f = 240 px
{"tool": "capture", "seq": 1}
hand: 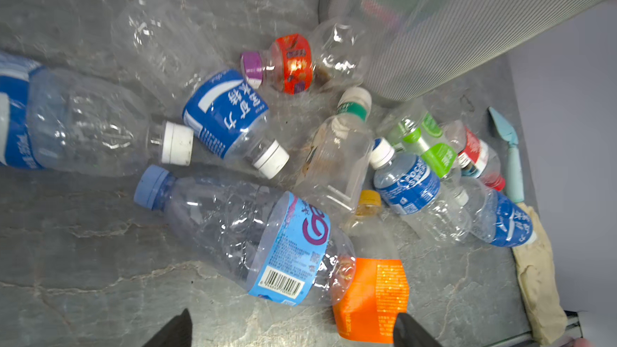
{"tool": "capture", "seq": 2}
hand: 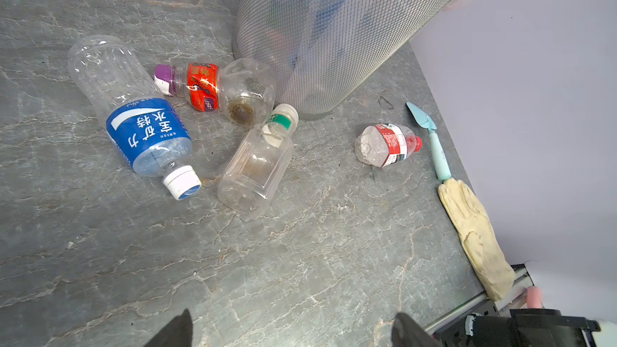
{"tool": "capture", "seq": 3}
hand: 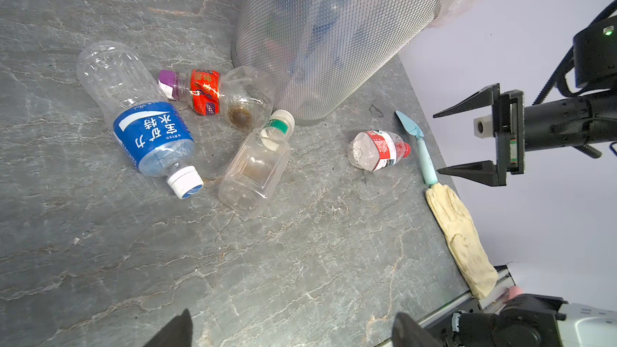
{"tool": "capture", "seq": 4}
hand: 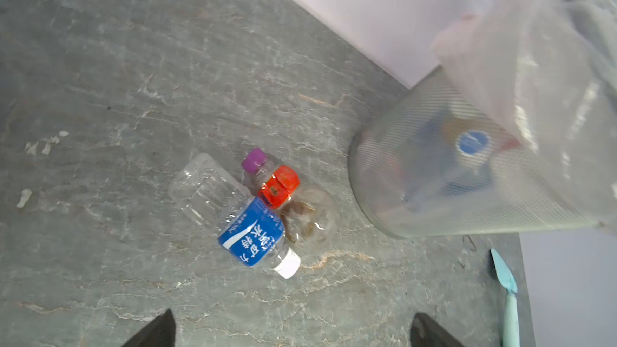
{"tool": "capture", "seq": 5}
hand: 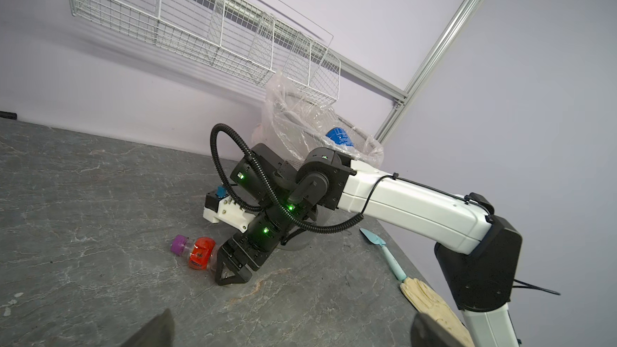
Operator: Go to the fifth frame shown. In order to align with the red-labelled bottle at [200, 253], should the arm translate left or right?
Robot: left
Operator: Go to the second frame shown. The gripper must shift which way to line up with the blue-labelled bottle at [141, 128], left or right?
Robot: left
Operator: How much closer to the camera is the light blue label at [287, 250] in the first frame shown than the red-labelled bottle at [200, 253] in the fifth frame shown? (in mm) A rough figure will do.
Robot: 228 mm
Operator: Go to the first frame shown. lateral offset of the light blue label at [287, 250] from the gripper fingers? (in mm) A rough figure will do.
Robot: 3 mm to the right
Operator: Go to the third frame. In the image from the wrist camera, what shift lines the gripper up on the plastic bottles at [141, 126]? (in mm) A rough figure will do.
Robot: 138 mm to the left and 40 mm up
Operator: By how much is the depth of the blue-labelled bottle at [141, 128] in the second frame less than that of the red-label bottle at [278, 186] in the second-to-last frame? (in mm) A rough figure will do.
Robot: 75 mm
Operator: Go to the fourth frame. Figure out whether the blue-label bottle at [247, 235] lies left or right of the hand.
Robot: left
